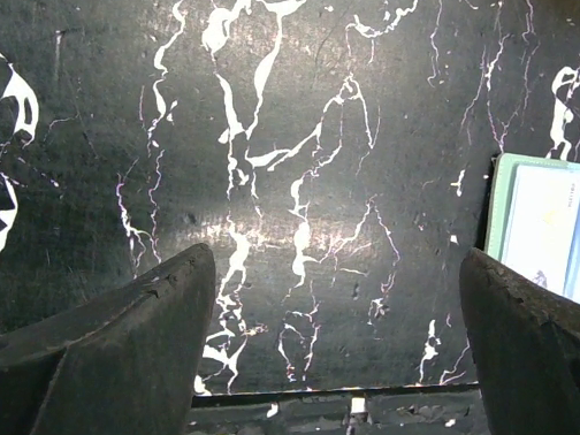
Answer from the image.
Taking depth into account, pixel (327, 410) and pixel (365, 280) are 8.2cm apart.
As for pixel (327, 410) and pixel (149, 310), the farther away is pixel (327, 410).
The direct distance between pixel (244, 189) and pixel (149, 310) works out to 15.2cm.
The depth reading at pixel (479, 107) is 28.2cm.
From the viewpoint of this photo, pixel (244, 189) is 25.3cm away.
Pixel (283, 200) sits 26.1cm from the camera.
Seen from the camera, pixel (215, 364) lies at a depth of 27.0cm.
